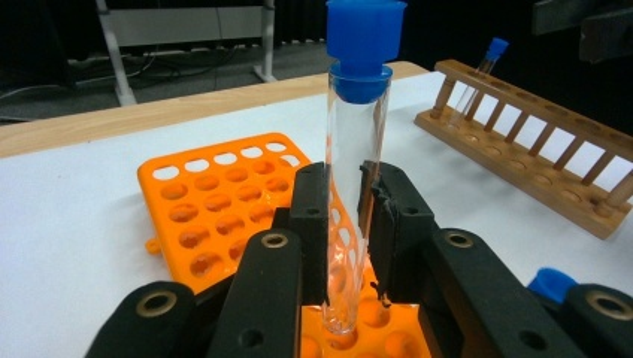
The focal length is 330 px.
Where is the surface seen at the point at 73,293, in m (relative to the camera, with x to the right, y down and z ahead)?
(-0.157, 0.074, 0.208)

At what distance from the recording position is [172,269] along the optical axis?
0.179 m

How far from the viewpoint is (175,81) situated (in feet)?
5.769

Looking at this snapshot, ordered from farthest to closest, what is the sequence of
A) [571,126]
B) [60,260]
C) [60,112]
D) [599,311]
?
1. [60,112]
2. [571,126]
3. [60,260]
4. [599,311]

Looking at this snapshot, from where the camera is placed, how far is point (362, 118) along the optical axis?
66 millimetres

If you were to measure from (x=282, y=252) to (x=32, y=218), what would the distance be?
0.913 feet

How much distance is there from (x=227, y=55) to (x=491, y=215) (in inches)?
83.03

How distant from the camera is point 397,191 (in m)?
0.082

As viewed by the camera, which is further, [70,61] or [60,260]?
[70,61]

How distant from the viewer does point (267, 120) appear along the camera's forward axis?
399 millimetres

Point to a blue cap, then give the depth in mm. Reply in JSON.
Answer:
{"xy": [363, 39], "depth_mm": 57}

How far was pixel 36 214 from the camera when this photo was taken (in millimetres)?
251

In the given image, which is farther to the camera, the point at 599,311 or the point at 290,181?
the point at 290,181

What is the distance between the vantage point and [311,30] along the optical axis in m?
2.412

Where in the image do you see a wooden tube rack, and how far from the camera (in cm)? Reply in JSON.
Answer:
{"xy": [538, 149], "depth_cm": 38.0}

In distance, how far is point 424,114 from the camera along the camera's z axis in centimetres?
43.4

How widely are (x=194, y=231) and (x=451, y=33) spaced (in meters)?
1.247

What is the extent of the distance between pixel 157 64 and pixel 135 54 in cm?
14.2

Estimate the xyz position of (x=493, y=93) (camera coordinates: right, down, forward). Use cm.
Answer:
(19.1, -9.3, 34.8)
